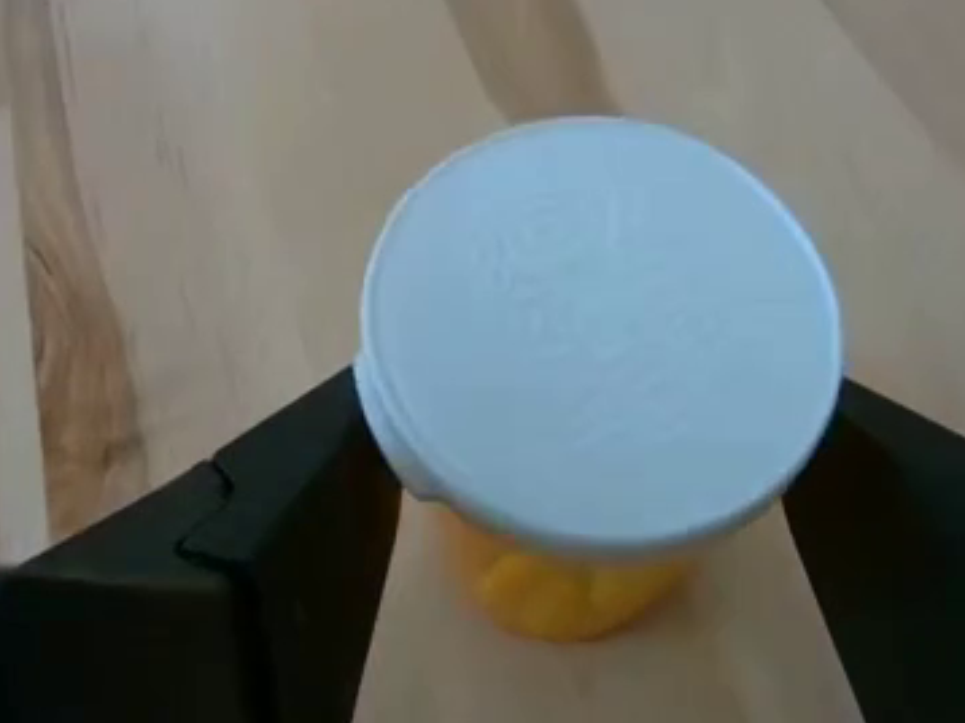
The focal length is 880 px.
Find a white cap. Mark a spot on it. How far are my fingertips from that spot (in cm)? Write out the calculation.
Where the fingertips would meet: at (601, 403), depth ≈ 11.0 cm
White cap: at (602, 362), depth ≈ 8.0 cm
Ahead = object depth - fingertip depth = 8.0 - 11.0 = -3.0 cm
Right of the fingertips ≈ -0.3 cm
Down from the fingertips ≈ -0.9 cm
Total distance = sqrt(ahead^2 + right^2 + down^2) = sqrt((-3.0)^2 + (-0.3)^2 + (-0.9)^2) = 3.1 cm
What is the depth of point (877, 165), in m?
0.189
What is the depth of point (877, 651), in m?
0.081
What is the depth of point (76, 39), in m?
0.198
